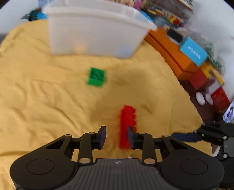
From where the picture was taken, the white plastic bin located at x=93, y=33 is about eight inches away.
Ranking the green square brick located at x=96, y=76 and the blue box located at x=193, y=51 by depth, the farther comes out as the blue box.
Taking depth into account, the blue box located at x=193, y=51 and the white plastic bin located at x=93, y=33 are thirteen inches apart.
